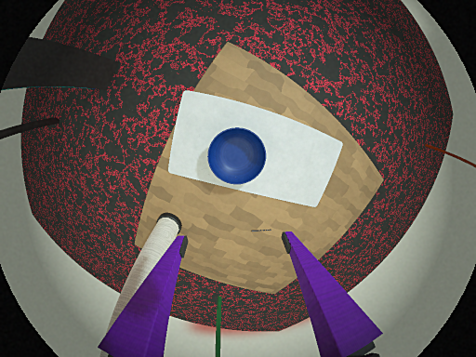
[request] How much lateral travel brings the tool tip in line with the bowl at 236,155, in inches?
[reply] 0.5 to the right
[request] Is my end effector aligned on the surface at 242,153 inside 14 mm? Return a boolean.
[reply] False
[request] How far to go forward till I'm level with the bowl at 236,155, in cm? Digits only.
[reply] 31.8
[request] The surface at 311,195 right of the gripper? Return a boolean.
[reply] True
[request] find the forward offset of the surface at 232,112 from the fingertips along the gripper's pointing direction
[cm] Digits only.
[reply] 32.5
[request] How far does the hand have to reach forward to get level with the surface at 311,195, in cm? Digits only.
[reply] 31.8
